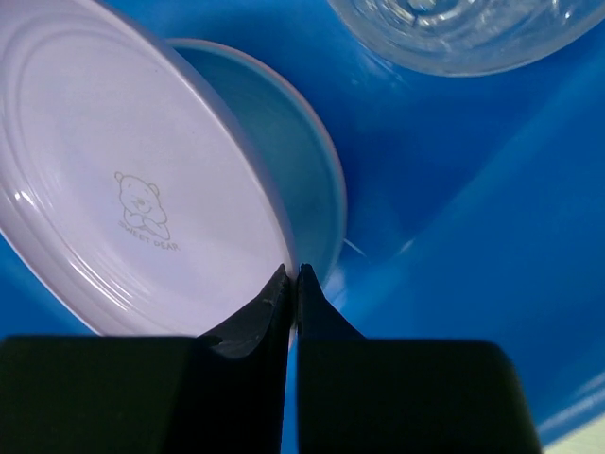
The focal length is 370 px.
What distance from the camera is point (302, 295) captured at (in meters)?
0.107

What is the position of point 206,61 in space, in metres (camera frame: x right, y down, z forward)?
(-0.060, -0.093, 0.210)

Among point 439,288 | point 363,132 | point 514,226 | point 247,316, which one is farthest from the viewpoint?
point 363,132

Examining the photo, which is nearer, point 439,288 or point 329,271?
point 439,288

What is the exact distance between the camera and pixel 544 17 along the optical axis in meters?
0.188

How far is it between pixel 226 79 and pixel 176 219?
0.299 feet

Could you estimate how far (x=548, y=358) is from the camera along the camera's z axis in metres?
0.130

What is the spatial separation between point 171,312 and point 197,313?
19 millimetres

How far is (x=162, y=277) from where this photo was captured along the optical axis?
20.1 centimetres

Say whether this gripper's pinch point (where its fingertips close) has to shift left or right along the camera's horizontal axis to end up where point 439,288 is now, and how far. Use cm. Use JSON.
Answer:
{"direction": "right", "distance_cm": 7.8}

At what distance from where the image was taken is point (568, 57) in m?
0.196

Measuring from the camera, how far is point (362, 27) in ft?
0.692

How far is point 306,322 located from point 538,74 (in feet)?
0.661

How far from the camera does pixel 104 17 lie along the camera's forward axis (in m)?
0.120

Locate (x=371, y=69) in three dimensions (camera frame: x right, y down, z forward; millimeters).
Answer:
(36, -92, 220)

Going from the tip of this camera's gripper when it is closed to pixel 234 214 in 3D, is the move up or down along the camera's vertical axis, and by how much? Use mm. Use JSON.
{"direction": "up", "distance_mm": 23}

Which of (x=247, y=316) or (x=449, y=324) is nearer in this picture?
(x=247, y=316)

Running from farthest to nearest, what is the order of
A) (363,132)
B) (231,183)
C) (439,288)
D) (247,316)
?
(363,132) > (439,288) > (231,183) > (247,316)

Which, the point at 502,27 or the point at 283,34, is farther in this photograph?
the point at 283,34

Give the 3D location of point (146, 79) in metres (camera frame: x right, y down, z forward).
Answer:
(-0.059, -0.052, 0.133)

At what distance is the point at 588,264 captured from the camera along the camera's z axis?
5.50 inches

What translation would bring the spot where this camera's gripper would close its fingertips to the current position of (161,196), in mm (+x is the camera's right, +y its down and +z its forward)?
(-63, -32, 21)

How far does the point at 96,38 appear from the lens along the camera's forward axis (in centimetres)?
13.3

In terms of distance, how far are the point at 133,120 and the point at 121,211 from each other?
58mm

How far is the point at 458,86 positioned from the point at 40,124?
219mm

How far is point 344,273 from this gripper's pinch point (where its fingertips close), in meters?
0.120

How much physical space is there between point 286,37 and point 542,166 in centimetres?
16.3
